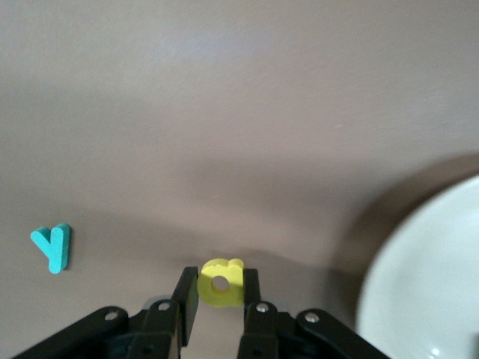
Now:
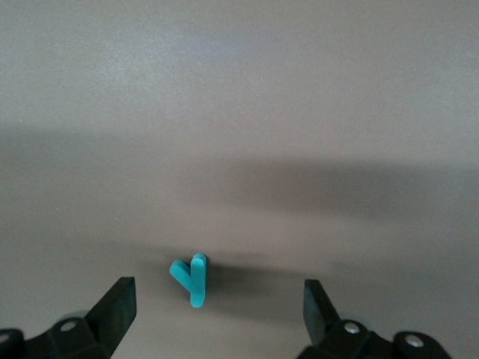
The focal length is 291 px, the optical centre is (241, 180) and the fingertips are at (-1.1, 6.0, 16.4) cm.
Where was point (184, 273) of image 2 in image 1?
[44, 239]
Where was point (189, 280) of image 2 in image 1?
[48, 246]
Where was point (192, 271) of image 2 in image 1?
[52, 238]
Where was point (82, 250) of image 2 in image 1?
out of view
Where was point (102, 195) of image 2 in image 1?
out of view
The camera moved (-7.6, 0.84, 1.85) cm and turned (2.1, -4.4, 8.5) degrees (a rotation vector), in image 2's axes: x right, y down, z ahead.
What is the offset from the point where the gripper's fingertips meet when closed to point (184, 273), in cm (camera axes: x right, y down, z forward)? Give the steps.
Same point in image 1: (44, 239)
Lens distortion: small
Corrected for the turn = (44, 239) rotated by (-2.1, 4.4, -8.5) degrees = (84, 273)
Shift in x = 84 − 184 = -100 px
Pixels from centre = 84 − 241 = -157 px
Depth = (focal length × move right − pixels from centre × move ahead) ÷ shift = (291 × (-7.6) − (-157) × 1.85) ÷ (-100) = (-2211.6 − (-290.45)) ÷ (-100) = -1921.15 ÷ (-100) = 19.2 cm
Right of the camera = (x − centre x) × depth ÷ focal length = (184 − 241) × 19.2 ÷ 291 = -3.8 cm
Down from the camera = (y − centre y) × depth ÷ focal length = (273 − 180) × 19.2 ÷ 291 = 6.1 cm
From the fingertips = (right, down, depth) − fingertips = (-3.8, 6.1, 19.2) − (-1.1, 6.0, 16.4) = (-2.7, 0.1, 2.8) cm
Between the fingers? no
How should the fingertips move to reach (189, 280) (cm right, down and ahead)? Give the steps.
Same point in image 1: (48, 246)
Lens distortion: small
Corrected for the turn = (48, 246) rotated by (-2.1, 4.4, -8.5) degrees = (89, 279)
Shift in x = 89 − 189 = -100 px
Pixels from centre = 89 − 241 = -152 px
Depth = (focal length × move right − pixels from centre × move ahead) ÷ shift = (291 × (-7.6) − (-152) × 1.85) ÷ (-100) = (-2211.6 − (-281.2)) ÷ (-100) = -1930.4 ÷ (-100) = 19.3 cm
Right of the camera = (x − centre x) × depth ÷ focal length = (189 − 241) × 19.3 ÷ 291 = -3.4 cm
Down from the camera = (y − centre y) × depth ÷ focal length = (280 − 180) × 19.3 ÷ 291 = 6.6 cm
From the fingertips = (right, down, depth) − fingertips = (-3.4, 6.6, 19.3) − (-1.1, 6.0, 16.4) = (-2.3, 0.6, 2.9) cm
Between the fingers? no
